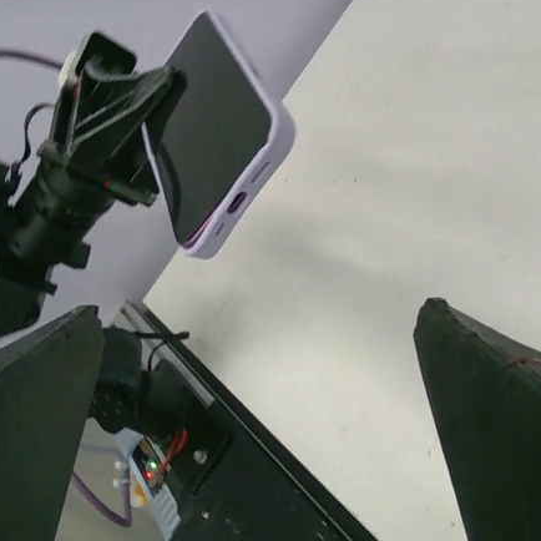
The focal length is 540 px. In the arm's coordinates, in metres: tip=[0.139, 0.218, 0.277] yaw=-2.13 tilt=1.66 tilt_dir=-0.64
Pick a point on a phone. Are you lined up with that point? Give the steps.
Phone: pixel (221, 148)
Spot straight below the gripper: right of the picture
Error right in the picture ~ -0.023 m
Error up in the picture ~ 0.102 m
Picture right, in the arm's axes = (cos(yaw), sin(yaw)) = (cos(-2.13), sin(-2.13)) = (-0.531, -0.848)
Picture up, in the arm's axes = (-sin(yaw), cos(yaw)) = (0.848, -0.531)
Move = error right * picture right + error up * picture up = -0.023 * (-0.531, -0.848) + 0.102 * (0.848, -0.531) = (0.099, -0.035) m
Target = tip + move = (0.139, 0.218) + (0.099, -0.035) = (0.238, 0.183) m
Distance to move = sqrt(0.099**2 + (-0.035)**2) = 0.105 m
Lined up (within 0.02 m)? 0.105 >= 0.02, so no
